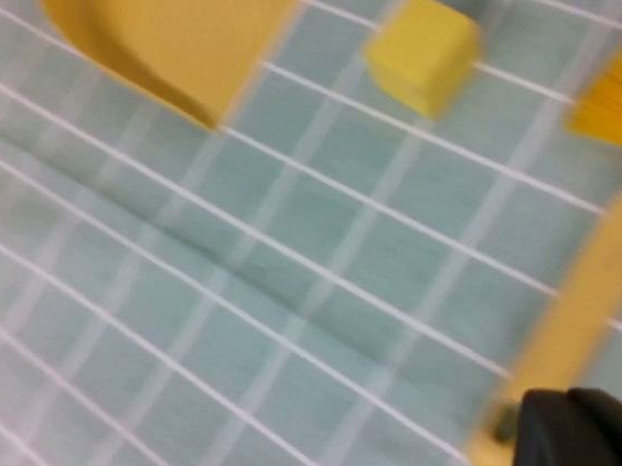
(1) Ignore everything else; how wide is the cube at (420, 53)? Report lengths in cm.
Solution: roughly 4.4 centimetres
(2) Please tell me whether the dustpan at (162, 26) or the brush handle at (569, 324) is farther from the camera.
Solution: Looks like the dustpan.
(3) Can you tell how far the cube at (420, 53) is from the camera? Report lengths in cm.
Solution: That's 28.2 centimetres.
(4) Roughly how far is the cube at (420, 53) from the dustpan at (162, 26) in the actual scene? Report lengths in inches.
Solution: ~6.3 inches
